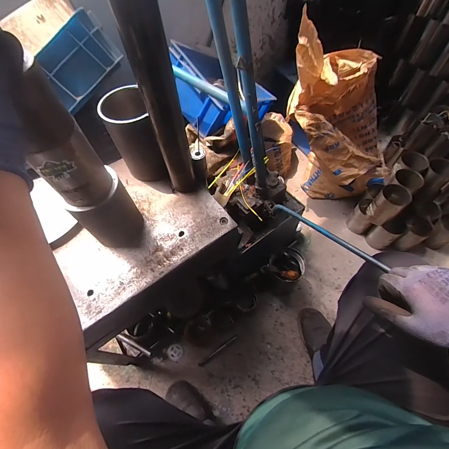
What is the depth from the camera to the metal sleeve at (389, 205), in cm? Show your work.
Edges: (370, 222), (406, 188)
True size across the line of sight ≈ 17.5 cm
Apparent size = √((406 − 370)² + (222 − 188)²) = 50 px
Focal length ≈ 250 px
Depth = focal length × true size ÷ apparent size = 250 × 17.5 ÷ 50 = 87.5 cm
